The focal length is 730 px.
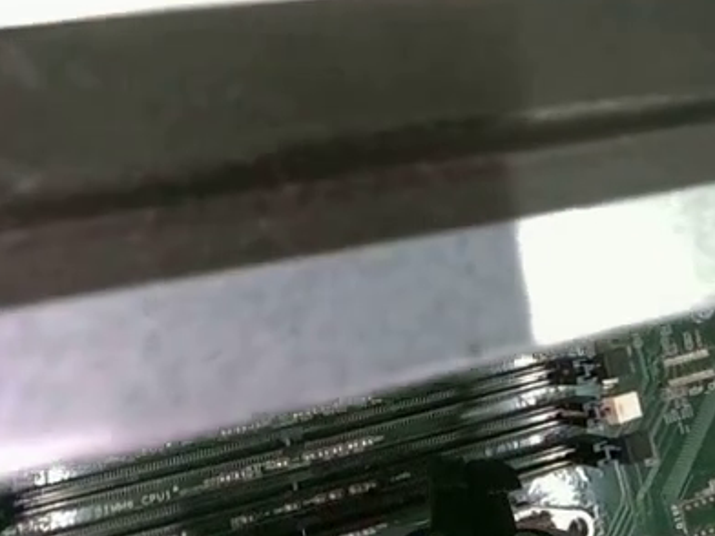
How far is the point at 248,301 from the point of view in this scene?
32mm

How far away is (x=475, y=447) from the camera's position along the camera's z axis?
0.592ft

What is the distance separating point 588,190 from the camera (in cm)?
3.5

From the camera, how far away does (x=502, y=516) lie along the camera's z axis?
0.400ft

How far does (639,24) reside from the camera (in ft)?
0.12

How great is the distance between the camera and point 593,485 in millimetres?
187

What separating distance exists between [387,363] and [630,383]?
0.16 metres

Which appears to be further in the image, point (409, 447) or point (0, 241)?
point (409, 447)

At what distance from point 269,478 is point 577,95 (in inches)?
6.07

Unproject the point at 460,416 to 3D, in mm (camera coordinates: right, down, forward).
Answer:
(26, 37, 182)

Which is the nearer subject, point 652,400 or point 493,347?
point 493,347

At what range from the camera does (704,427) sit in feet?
0.64

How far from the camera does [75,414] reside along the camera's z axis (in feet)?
0.10

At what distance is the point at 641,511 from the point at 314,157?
0.19 meters

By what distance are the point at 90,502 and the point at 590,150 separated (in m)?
0.16

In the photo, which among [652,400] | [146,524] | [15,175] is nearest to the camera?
[15,175]

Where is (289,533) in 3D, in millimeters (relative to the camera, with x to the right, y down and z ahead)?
(-15, 61, 174)

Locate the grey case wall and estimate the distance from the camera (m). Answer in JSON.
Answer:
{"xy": [391, 135], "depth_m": 0.033}
